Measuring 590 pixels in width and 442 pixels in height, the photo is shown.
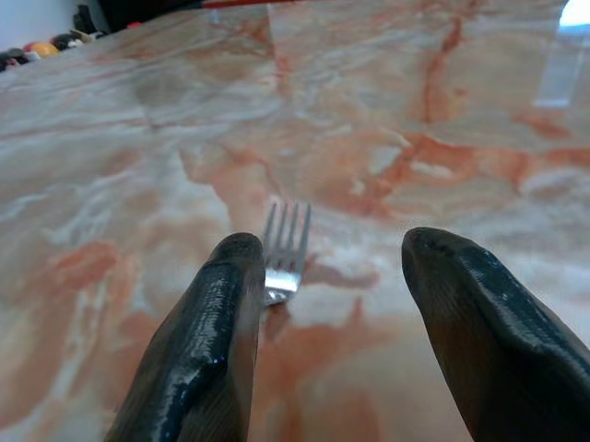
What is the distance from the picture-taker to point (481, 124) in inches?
9.91

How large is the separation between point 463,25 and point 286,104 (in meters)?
0.277

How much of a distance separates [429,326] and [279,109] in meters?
0.271

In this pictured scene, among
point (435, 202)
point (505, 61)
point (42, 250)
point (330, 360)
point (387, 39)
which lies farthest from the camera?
point (387, 39)

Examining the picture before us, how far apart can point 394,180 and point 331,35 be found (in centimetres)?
37.0

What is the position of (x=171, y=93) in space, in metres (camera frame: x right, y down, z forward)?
(-0.137, -0.139, 0.413)

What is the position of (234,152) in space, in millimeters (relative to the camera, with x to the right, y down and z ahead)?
(-44, -48, 275)

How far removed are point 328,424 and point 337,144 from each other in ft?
0.610

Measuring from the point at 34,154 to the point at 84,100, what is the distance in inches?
5.45

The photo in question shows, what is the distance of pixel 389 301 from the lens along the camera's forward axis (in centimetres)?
15.1

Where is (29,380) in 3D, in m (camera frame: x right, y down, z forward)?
(-0.107, 0.066, 0.149)

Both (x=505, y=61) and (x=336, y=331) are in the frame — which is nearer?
(x=336, y=331)

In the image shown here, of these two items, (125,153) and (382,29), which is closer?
(125,153)

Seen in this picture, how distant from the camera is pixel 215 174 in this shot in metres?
0.253

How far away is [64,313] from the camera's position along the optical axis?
17.4 cm

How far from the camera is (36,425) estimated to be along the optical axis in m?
0.134

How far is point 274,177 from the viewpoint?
0.783 feet

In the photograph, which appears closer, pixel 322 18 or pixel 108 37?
pixel 322 18

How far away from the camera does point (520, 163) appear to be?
21.1cm

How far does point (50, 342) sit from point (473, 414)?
0.556 ft

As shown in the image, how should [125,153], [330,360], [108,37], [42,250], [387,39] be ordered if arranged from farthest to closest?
[108,37] → [387,39] → [125,153] → [42,250] → [330,360]

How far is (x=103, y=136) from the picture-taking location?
34.4 cm

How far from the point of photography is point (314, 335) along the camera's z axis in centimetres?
14.4
